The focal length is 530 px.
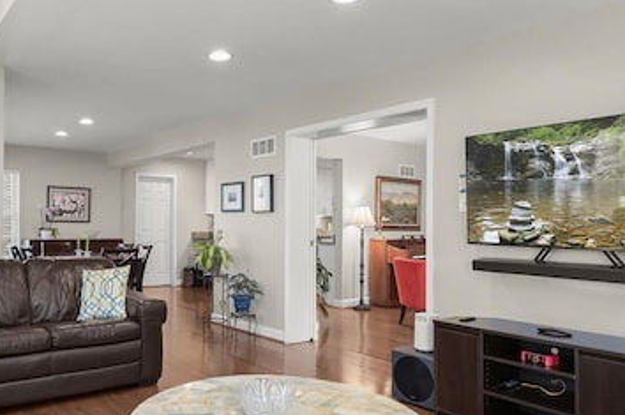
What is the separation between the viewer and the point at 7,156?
7.96 metres

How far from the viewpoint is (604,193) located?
3.22 m

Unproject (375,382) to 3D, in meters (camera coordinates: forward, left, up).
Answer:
(4.02, -0.42, -1.27)

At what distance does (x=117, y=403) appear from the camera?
10.8 ft

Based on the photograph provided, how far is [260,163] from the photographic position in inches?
217

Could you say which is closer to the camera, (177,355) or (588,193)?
(588,193)

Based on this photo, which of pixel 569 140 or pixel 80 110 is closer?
pixel 569 140

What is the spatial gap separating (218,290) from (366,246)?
241 cm

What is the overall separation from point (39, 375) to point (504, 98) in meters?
3.43

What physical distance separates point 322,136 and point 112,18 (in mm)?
2606

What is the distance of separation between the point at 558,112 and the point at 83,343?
3.26 metres

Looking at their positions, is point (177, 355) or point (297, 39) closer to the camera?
point (297, 39)

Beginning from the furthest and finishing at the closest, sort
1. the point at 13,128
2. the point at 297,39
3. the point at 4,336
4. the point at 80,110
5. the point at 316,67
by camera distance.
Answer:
the point at 13,128 > the point at 80,110 > the point at 316,67 > the point at 297,39 > the point at 4,336

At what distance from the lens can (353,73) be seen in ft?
14.6

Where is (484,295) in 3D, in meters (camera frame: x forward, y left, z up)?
(3.75, -1.08, -0.58)

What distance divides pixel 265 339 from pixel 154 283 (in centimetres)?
457

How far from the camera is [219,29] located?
3282 millimetres

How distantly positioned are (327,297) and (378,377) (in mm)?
3383

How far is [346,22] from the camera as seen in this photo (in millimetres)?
3310

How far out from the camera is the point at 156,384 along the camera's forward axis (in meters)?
3.72

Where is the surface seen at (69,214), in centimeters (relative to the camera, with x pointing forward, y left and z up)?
(849, 411, -12)

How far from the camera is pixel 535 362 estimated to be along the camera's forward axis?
3.04 meters

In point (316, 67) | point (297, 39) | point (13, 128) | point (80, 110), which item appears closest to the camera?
point (297, 39)
